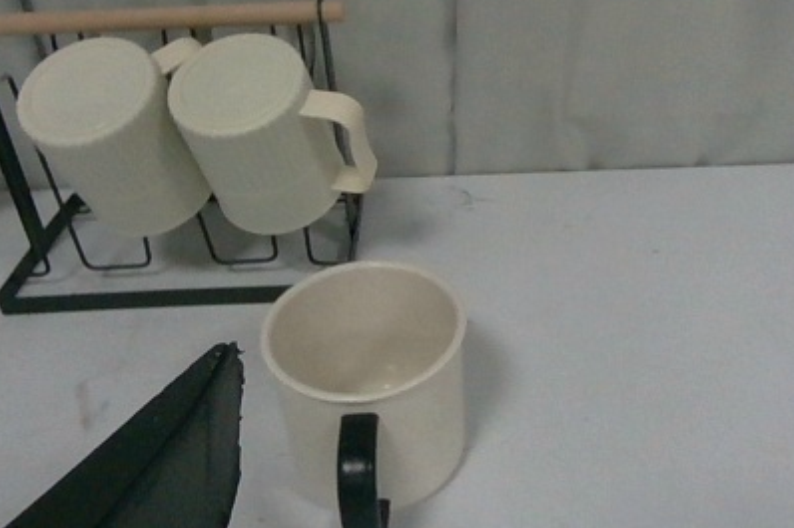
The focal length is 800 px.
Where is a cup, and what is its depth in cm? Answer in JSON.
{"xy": [364, 369], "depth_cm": 44.0}
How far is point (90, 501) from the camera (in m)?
0.072
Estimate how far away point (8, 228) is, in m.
0.586
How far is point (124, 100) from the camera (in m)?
0.412
